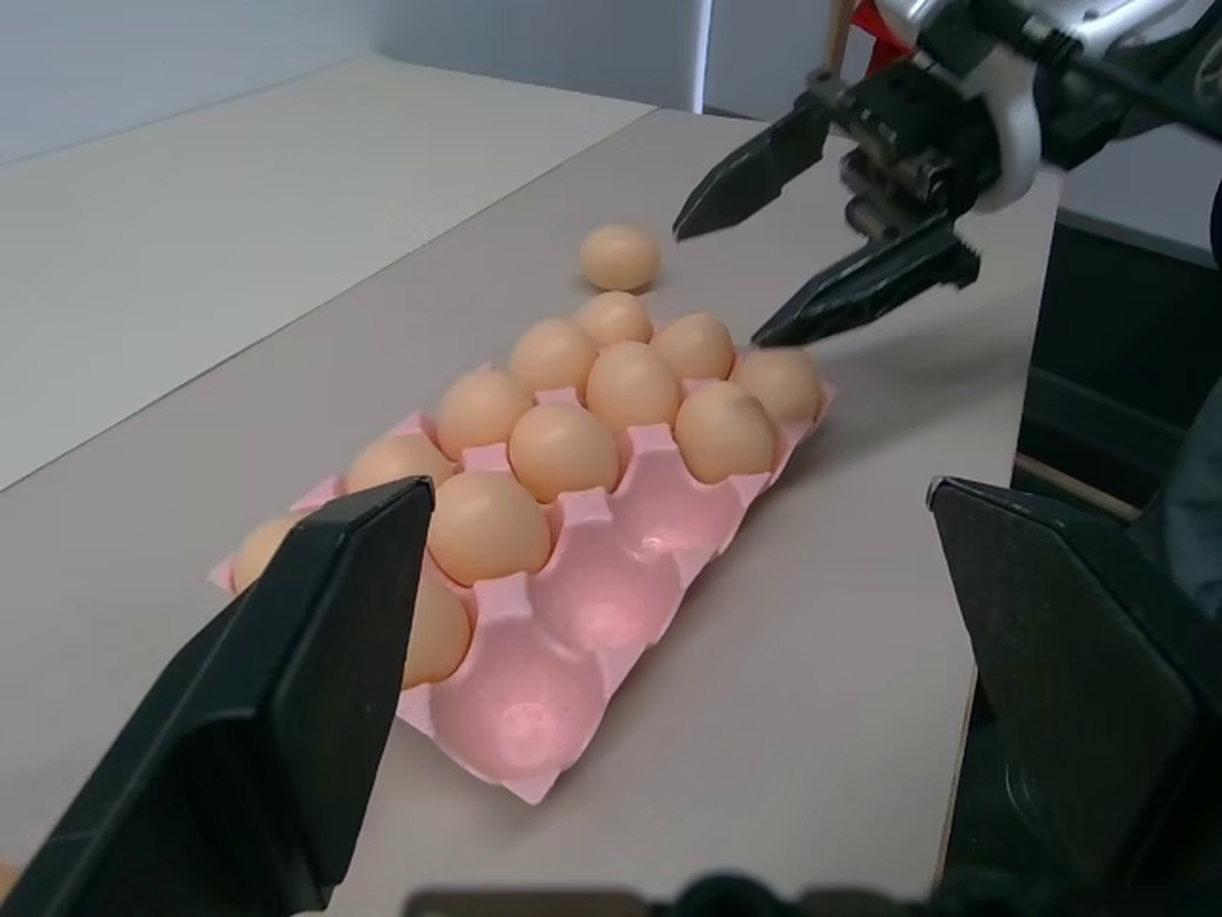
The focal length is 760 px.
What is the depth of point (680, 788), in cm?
21.7
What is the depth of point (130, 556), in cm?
27.8
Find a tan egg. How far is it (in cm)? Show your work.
Location: (562, 449)
Endpoints: (511, 458), (615, 442)
Size in pixels = sqrt((615 - 511)^2 + (458 - 442)^2) = 105 px
Real size ≈ 3.9 cm
Distance = focal length * real size / size in pixels = 760 * 3.9 / 105 = 28.2 cm
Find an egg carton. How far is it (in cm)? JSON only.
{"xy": [562, 635], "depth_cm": 23.8}
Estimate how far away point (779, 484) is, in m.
0.323
